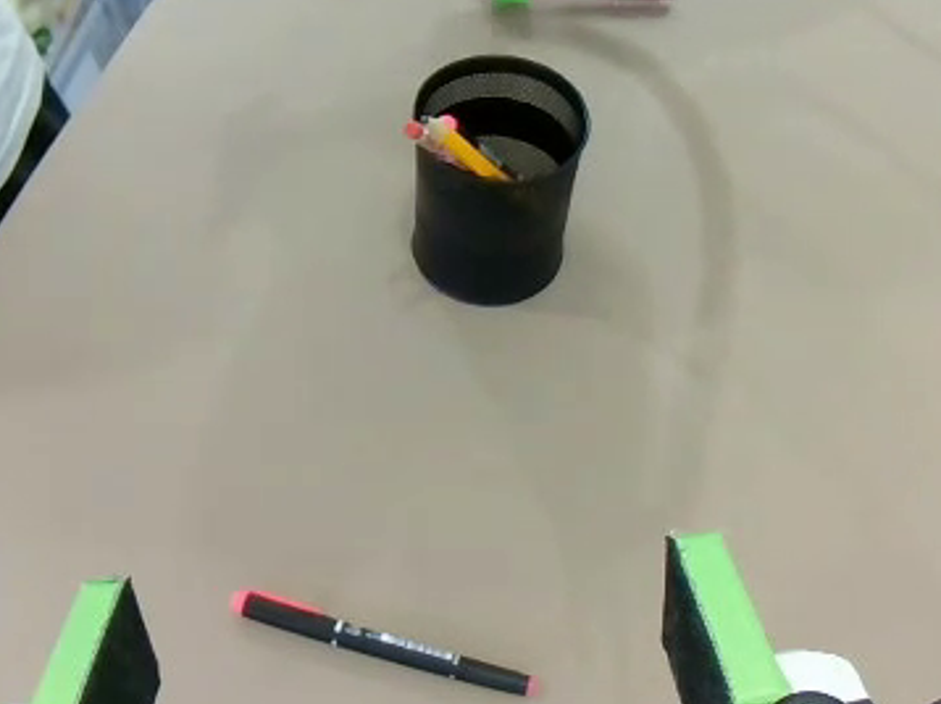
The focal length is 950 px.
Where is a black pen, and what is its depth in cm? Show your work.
Position in the image: (387, 642)
Edges: (236, 600), (529, 691)
Apparent size = √((529 - 236)² + (691 - 600)²) = 307 px
True size ≈ 13.4 cm
Distance from the camera = focal length × true size / apparent size = 950 × 13.4 / 307 = 41.5 cm
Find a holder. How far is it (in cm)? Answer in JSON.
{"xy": [498, 179], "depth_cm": 41.6}
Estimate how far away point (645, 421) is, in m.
0.458
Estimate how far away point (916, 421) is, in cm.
45.1
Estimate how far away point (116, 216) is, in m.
0.537
